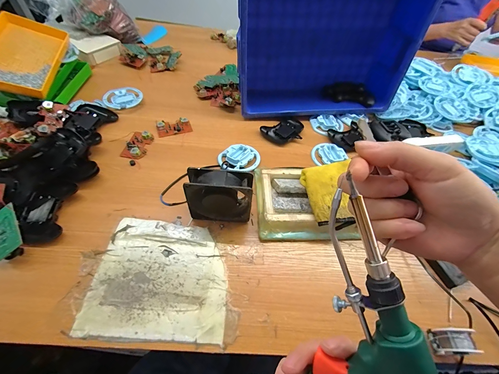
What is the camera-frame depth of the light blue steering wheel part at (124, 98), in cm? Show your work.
Opposite edges: (102, 102), (143, 95)
Physical size across the line of sight ≈ 12.3 cm
Size in pixels = √((143 - 102)² + (102 - 95)²) = 42 px
Focal length ≈ 230 px
Depth = focal length · physical size / size in pixels = 230 · 12.3 / 42 = 67.4 cm
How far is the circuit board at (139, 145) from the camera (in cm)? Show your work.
Opposite edges: (147, 131), (130, 159)
Physical size across the line of sight ≈ 8.1 cm
Size in pixels = √((147 - 130)² + (159 - 131)²) = 33 px
Depth = focal length · physical size / size in pixels = 230 · 8.1 / 33 = 56.5 cm
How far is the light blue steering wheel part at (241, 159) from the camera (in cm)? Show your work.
Opposite edges: (217, 156), (260, 159)
Physical size across the line of sight ≈ 10.8 cm
Size in pixels = √((260 - 217)² + (159 - 156)²) = 43 px
Depth = focal length · physical size / size in pixels = 230 · 10.8 / 43 = 57.8 cm
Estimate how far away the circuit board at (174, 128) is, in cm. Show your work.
Opposite edges: (156, 129), (190, 123)
Physical size across the line of sight ≈ 9.5 cm
Size in pixels = √((190 - 156)² + (129 - 123)²) = 35 px
Depth = focal length · physical size / size in pixels = 230 · 9.5 / 35 = 62.4 cm
